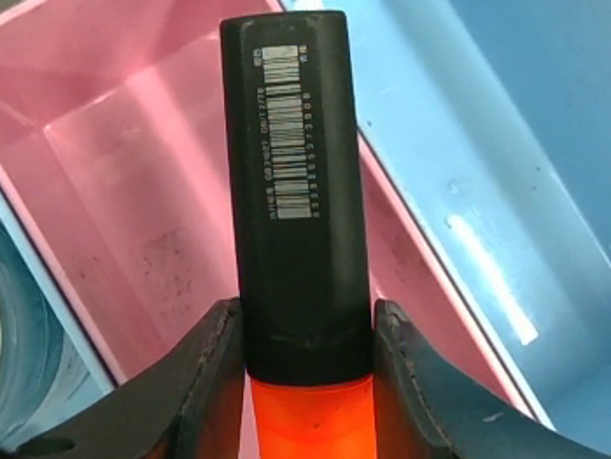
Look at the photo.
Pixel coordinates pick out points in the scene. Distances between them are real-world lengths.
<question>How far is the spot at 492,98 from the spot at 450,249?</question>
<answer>5.3 centimeters.</answer>
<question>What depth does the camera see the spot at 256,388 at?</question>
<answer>9.5 centimeters.</answer>
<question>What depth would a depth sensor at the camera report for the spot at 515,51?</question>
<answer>21.5 centimeters.</answer>
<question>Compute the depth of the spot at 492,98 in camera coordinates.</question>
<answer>23.1 centimeters.</answer>
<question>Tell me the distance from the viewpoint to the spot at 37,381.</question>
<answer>15.5 centimeters.</answer>
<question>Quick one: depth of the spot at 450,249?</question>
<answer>22.5 centimeters.</answer>
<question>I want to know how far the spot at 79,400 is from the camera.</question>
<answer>20.7 centimeters.</answer>
